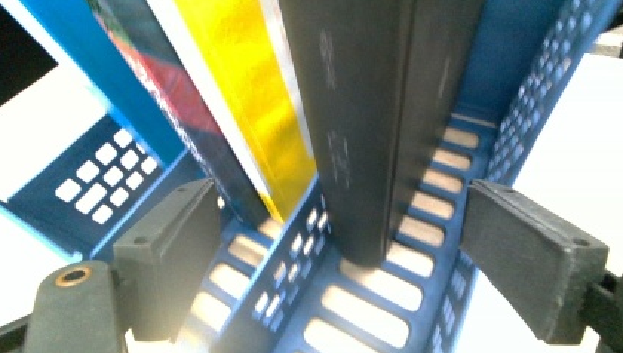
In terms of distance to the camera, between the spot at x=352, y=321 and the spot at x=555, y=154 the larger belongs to the spot at x=555, y=154.
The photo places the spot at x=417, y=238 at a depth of 232mm.
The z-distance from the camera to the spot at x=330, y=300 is 217mm.
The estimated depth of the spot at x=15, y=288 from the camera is 257mm.
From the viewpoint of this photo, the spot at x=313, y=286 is 220mm away.
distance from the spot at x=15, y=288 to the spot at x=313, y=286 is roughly 242mm
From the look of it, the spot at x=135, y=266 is 65mm from the camera.
